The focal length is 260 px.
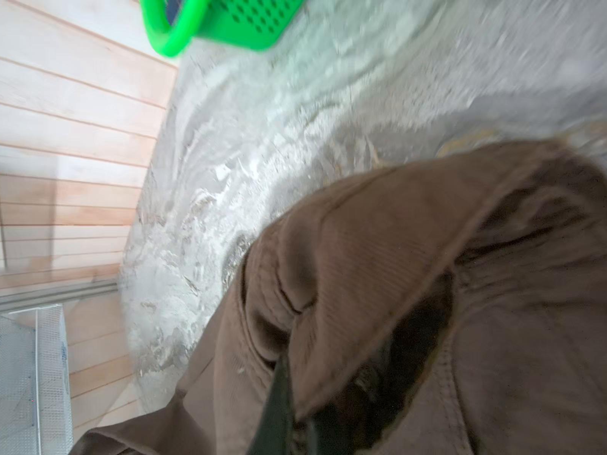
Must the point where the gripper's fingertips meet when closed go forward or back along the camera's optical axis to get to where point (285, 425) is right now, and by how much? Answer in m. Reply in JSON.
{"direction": "back", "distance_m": 0.032}

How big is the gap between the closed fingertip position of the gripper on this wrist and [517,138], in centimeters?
14.8

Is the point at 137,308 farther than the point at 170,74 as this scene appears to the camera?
Yes

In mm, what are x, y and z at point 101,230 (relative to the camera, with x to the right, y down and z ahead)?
(-517, 6, 631)

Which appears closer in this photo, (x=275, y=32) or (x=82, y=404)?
(x=275, y=32)

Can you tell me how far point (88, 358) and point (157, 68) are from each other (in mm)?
756

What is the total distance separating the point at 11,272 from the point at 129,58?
61.4 centimetres

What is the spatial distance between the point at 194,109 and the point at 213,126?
2.58 inches

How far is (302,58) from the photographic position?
223 millimetres

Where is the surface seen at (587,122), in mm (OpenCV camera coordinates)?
(123, -43, 115)

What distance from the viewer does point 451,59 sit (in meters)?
0.15

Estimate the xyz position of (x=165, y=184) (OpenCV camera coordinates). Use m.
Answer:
(-0.255, -0.075, 0.459)

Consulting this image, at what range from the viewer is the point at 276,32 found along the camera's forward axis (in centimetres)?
22.4

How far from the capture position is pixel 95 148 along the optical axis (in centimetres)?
47.1

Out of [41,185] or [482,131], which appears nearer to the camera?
[482,131]

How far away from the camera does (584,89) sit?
115 mm

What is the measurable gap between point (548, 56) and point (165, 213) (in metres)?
0.51

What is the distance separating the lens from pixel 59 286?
2.339ft

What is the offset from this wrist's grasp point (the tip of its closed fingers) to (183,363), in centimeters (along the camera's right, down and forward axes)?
(-20.1, 16.9, 33.8)

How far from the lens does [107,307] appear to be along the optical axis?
79.3 cm

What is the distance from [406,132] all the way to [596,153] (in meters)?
0.08

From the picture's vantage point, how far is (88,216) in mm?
583

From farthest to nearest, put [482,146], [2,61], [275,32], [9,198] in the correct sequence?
[9,198], [2,61], [275,32], [482,146]

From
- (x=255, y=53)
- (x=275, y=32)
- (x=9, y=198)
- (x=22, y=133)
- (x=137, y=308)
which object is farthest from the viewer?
(x=137, y=308)

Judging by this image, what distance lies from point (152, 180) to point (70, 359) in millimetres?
568

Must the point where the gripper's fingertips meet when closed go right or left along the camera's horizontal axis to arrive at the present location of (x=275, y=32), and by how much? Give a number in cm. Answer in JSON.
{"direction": "left", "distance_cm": 2.0}

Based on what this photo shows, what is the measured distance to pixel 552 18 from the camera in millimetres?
121
